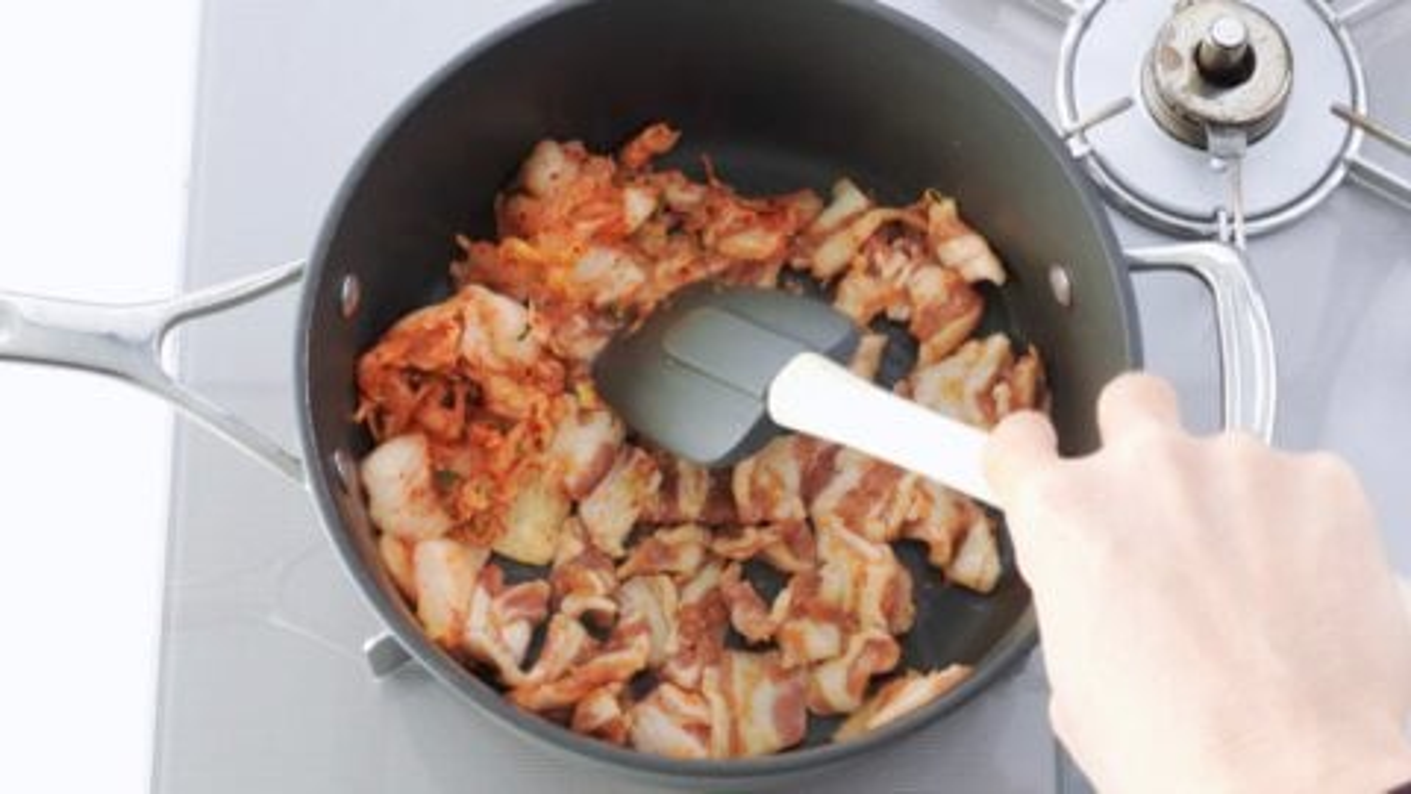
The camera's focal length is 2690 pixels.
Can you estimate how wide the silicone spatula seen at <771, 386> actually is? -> 5.1 cm
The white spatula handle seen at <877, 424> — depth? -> 73.8 cm
